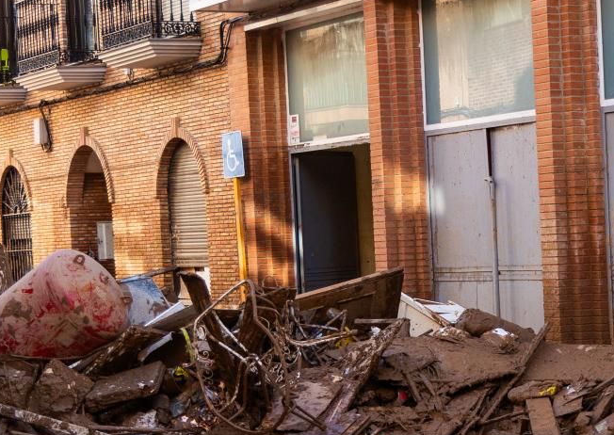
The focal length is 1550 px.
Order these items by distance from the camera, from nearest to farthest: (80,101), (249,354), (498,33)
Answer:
(249,354) → (498,33) → (80,101)

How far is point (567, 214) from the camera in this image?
1469cm

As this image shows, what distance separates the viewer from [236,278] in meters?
20.3

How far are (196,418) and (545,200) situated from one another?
13.1ft

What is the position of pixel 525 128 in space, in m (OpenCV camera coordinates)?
(2.18, -0.90, 15.54)

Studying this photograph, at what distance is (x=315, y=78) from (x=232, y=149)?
1.43 m

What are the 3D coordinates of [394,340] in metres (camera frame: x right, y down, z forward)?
(0.73, 1.03, 13.00)

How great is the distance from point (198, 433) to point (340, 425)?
5.25 feet

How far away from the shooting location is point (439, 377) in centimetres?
1249

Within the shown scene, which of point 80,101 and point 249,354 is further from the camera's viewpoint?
point 80,101

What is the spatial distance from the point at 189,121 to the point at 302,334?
8.17 m

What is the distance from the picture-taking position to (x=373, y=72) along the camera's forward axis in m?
17.2

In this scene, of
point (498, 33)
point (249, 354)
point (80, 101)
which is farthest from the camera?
point (80, 101)

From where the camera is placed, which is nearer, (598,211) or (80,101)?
(598,211)

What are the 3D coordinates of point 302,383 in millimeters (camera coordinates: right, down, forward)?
(-37, 1359, 12717)

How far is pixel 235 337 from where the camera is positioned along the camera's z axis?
12.9 metres

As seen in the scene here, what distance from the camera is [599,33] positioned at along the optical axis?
14634 millimetres

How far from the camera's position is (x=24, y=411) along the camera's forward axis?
12766 millimetres

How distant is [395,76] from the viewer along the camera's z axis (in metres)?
17.1

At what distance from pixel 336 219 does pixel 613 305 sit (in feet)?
19.4

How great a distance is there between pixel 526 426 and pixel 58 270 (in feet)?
16.9

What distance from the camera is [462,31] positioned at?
1651 cm
